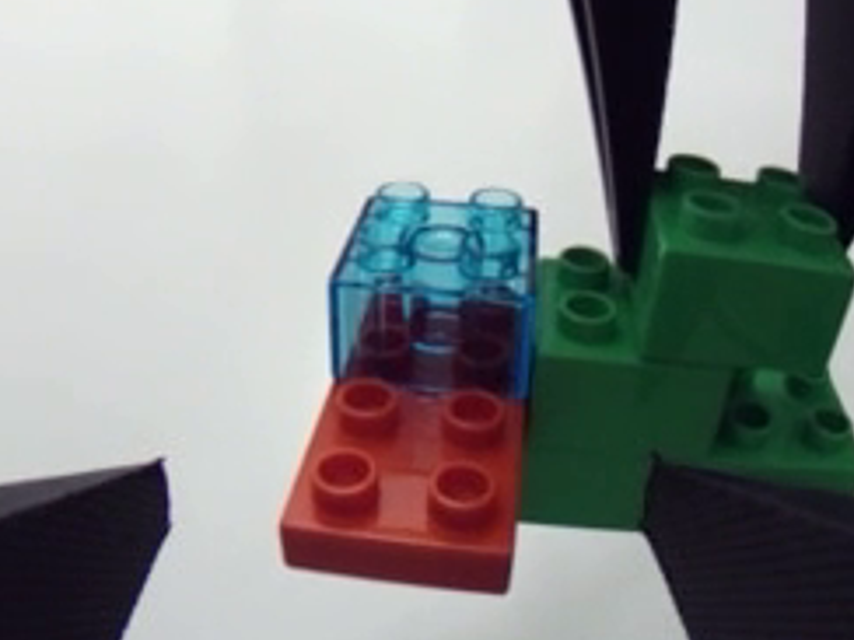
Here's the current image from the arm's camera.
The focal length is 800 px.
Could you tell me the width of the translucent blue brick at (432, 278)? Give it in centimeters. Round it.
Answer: approx. 3 cm
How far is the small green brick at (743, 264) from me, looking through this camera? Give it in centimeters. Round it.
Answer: approx. 10 cm
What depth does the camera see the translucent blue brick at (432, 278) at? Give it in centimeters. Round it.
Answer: approx. 12 cm
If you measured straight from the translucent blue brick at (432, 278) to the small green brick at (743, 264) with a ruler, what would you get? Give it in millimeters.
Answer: approx. 46 mm
